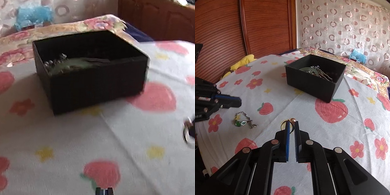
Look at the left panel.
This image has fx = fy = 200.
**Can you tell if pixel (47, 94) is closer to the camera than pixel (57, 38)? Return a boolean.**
true

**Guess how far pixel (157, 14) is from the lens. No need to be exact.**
It's about 68 inches away.

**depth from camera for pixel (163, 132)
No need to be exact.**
About 9 inches.

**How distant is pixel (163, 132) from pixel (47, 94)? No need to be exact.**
Somewhere around 6 inches.

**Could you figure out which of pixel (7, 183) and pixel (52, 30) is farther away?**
pixel (52, 30)

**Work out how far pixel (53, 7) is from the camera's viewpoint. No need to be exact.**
Around 77 inches.

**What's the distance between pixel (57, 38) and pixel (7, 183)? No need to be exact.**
Roughly 9 inches in a straight line.

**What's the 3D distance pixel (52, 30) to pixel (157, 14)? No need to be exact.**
The distance is about 40 inches.

